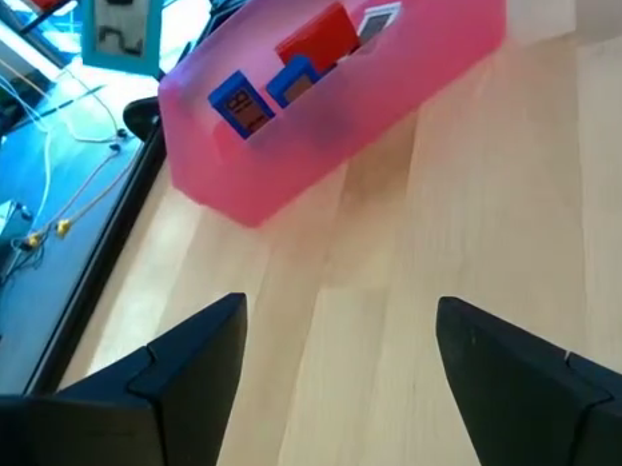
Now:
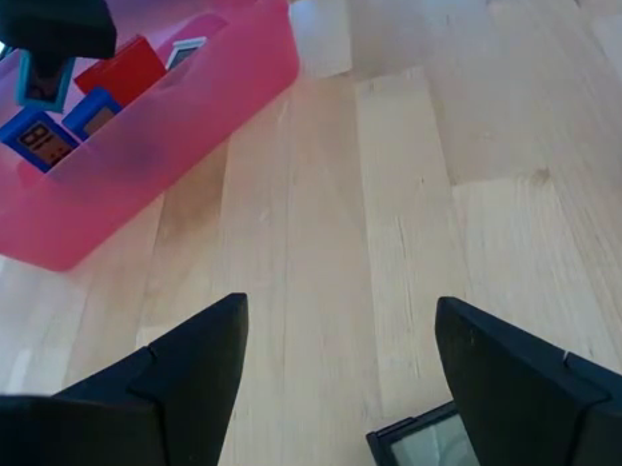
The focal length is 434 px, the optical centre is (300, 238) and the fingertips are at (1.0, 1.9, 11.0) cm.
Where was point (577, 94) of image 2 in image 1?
out of view
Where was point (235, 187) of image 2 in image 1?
[425, 158]
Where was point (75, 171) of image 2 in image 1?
[273, 138]
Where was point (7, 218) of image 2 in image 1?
[214, 175]
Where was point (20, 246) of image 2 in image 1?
[222, 200]
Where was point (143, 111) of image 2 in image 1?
[341, 79]
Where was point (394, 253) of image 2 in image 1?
[619, 242]
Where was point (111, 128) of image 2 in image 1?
[308, 97]
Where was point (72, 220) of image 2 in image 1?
[266, 182]
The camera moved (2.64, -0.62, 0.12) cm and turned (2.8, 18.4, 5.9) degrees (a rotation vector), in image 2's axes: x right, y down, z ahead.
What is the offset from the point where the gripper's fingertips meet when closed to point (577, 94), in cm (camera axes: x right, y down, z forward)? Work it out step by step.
Same point in image 1: out of view, so can't triangulate
Depth by eye ≈ 23.1 cm
Right of the camera ≈ 14.9 cm
Down from the camera ≈ -7.8 cm
From the fingertips = (right, down, depth) - fingertips = (14.9, -7.8, 23.1) - (1.0, 1.9, 11.0) = (13.9, -9.7, 12.1) cm
Between the fingers? no
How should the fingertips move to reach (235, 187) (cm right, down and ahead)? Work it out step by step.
Same point in image 1: (425, 158)
Lens distortion: small
With the camera's turn undone = (425, 158) rotated by (-2.8, -18.4, -5.9) degrees = (275, 177)
Shift in x = 275 - 235 = 40 px
Pixels from centre = 275 - 300 = -25 px
Depth = (focal length · move right - pixels from centre · move ahead) / shift = (434 · 2.64 - (-25) · 0.12) / 40 = (1145.76 - (-3)) / 40 = 1148.76 / 40 = 28.7 cm
Right of the camera = (x - centre x) · depth / focal length = (235 - 300) · 28.7 / 434 = -4.3 cm
Down from the camera = (y - centre y) · depth / focal length = (187 - 238) · 28.7 / 434 = -3.4 cm
From the fingertips = (right, down, depth) - fingertips = (-4.3, -3.4, 28.7) - (1.0, 1.9, 11.0) = (-5.3, -5.3, 17.7) cm
Between the fingers? no
